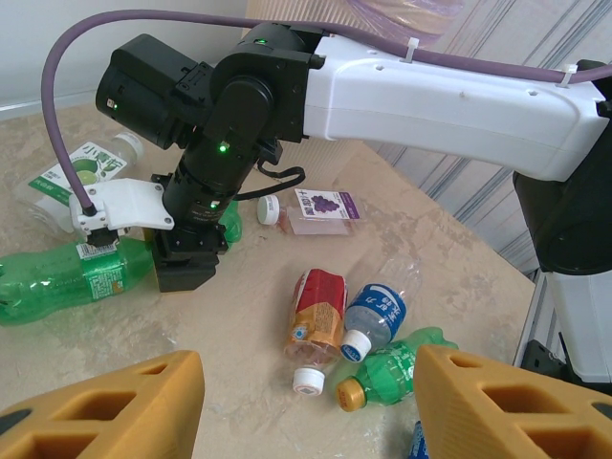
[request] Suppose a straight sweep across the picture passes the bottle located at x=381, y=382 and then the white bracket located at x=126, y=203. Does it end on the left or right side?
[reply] Left
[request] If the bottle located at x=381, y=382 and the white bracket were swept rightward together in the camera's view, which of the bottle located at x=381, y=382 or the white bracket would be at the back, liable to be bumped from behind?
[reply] The white bracket
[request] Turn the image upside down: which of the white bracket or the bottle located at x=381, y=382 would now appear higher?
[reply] The bottle
